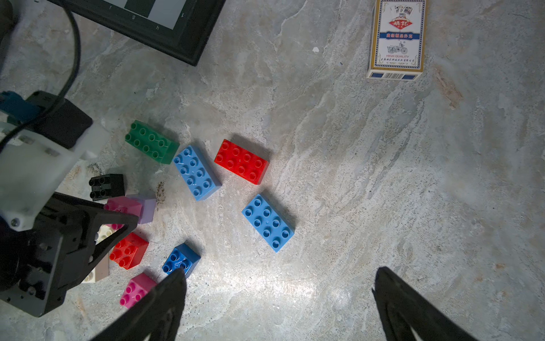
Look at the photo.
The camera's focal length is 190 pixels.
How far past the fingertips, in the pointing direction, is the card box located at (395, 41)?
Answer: 0.20 meters
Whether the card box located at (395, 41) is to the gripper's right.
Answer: yes
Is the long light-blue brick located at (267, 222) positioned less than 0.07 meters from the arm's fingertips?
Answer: no
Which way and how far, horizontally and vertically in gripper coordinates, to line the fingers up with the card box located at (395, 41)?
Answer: right by 0.14 meters, then up by 0.11 meters
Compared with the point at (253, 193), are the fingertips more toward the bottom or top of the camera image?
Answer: bottom
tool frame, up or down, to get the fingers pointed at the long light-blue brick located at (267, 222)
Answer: down
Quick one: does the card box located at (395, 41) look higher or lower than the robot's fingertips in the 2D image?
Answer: higher
